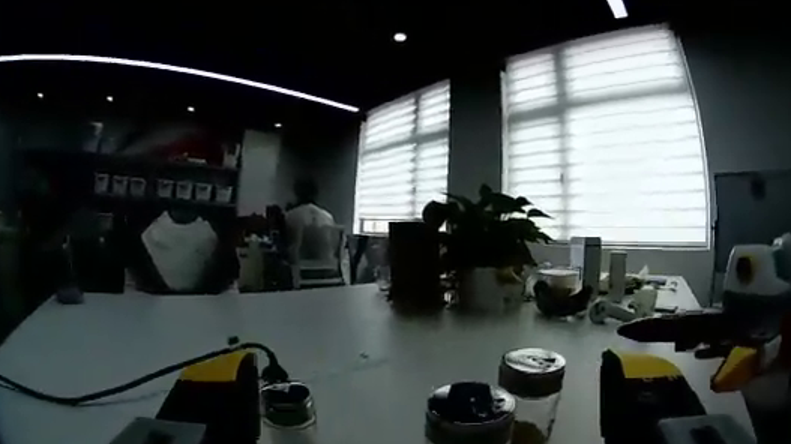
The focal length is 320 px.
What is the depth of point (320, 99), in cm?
360.5
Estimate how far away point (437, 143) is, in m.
3.464
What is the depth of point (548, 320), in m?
0.758
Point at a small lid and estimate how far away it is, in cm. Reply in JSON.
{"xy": [530, 372], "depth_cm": 20.5}
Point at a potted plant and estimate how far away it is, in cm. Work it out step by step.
Position in the image: (487, 236)
Opposite edges: (479, 200), (519, 299)
Apparent size = sqrt((519 - 479)**2 + (299 - 200)**2) = 107 px
Physical size ~ 31.5 cm
Depth = focal length * physical size / apparent size = 320 * 31.5 / 107 = 94.2 cm
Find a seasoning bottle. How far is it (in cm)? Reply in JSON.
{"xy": [470, 416], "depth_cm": 14.8}
